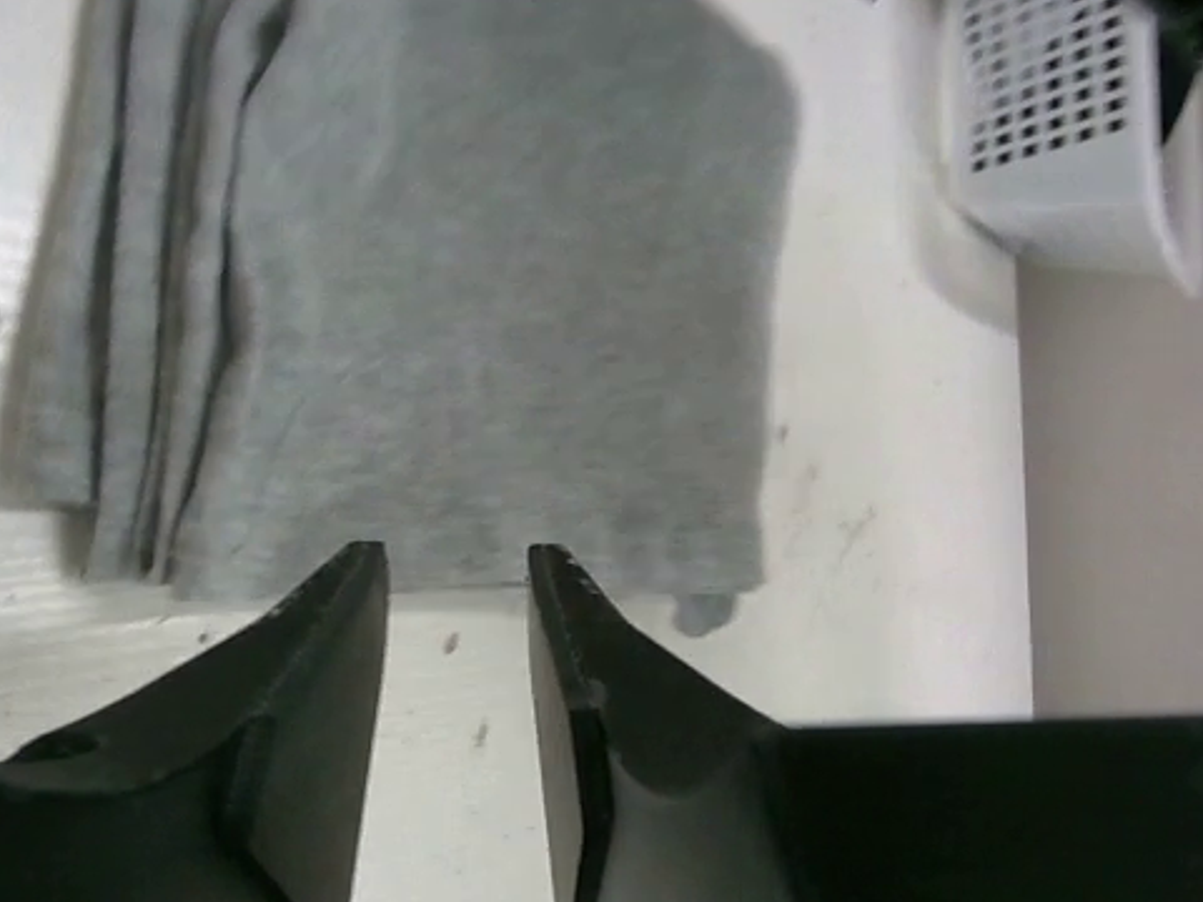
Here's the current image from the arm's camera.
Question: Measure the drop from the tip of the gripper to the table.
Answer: About 6.8 centimeters

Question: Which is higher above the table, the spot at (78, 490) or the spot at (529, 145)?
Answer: The spot at (529, 145)

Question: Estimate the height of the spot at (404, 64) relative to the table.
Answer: About 1.9 centimeters

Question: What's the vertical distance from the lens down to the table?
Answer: About 17.3 centimeters

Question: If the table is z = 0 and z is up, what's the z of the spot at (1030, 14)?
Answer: About 5.1 centimeters

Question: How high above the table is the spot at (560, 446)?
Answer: About 1.9 centimeters

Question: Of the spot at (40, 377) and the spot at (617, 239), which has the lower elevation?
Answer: The spot at (40, 377)

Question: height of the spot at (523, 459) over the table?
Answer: About 1.7 centimeters

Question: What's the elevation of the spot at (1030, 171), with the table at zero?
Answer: About 4.6 centimeters

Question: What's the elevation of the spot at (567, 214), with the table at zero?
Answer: About 2.1 centimeters

